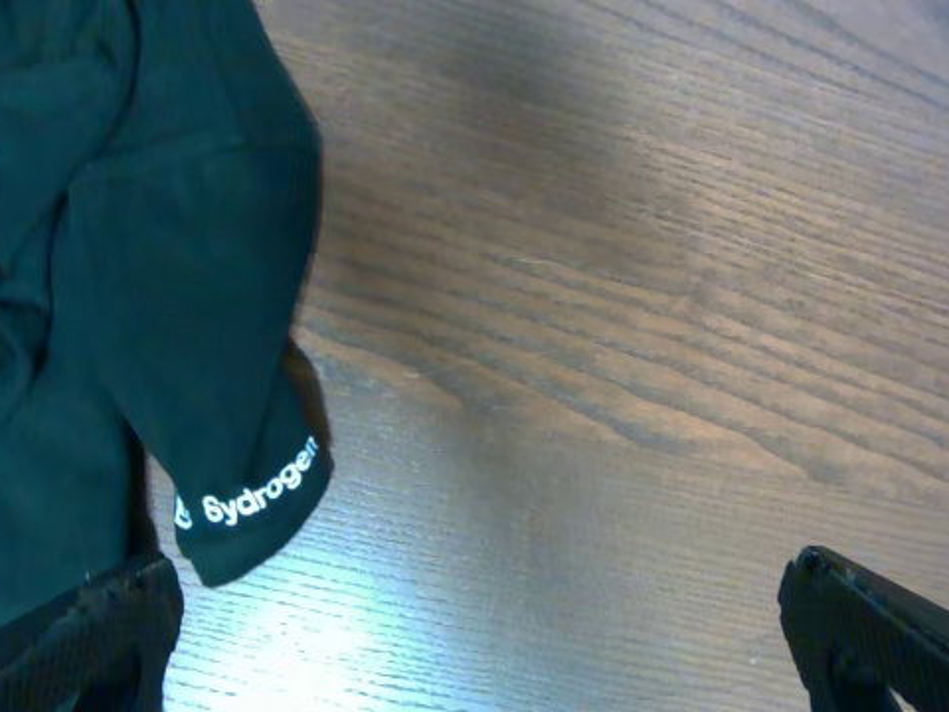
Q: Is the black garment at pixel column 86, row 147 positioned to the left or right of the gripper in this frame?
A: left
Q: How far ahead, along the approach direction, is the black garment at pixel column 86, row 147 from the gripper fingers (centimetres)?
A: 18
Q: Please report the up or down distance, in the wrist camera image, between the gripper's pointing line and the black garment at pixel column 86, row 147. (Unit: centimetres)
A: up by 4
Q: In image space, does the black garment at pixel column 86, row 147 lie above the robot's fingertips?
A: yes
